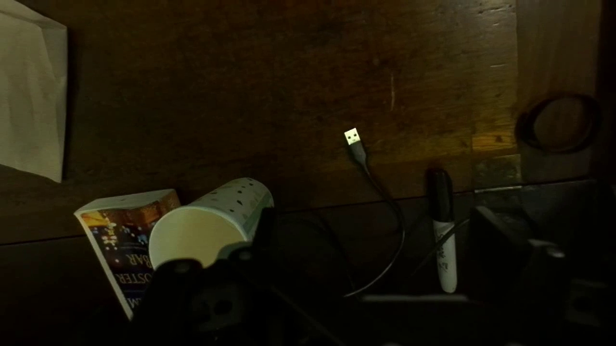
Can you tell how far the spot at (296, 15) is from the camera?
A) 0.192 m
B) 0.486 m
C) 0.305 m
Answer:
C)
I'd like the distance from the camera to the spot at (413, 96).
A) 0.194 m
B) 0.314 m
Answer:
B)
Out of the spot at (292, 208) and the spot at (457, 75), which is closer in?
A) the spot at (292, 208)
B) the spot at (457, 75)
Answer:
B)
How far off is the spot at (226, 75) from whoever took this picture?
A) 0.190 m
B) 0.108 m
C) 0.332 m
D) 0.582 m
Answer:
C)
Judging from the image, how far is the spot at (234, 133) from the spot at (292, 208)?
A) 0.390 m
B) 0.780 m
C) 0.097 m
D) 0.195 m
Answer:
C)
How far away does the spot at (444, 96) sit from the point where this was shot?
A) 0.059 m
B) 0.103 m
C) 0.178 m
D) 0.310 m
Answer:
D)
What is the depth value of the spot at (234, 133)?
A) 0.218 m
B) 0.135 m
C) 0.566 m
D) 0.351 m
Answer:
D)
